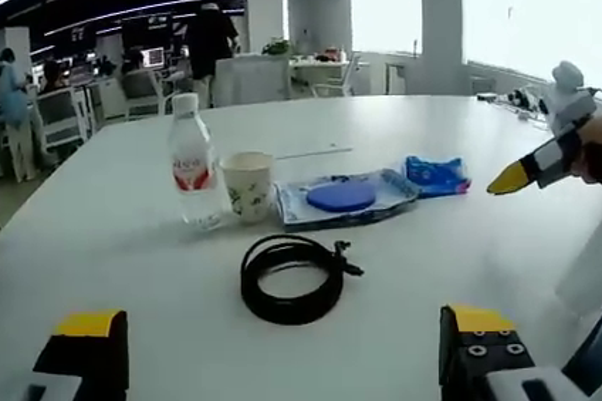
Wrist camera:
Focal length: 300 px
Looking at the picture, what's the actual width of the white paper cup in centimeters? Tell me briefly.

Looks like 5.6 centimeters.

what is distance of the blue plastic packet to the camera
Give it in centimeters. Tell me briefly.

About 47.3 centimeters.

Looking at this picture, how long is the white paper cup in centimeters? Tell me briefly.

Looks like 9.6 centimeters.

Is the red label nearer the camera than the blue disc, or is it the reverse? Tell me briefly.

the red label

